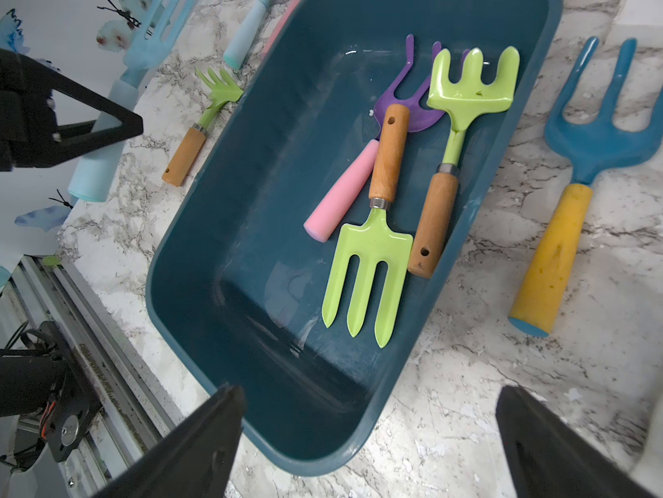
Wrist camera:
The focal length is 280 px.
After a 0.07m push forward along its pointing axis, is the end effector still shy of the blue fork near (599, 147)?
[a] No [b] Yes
[b]
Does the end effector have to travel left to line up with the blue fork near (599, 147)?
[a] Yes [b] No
[b]
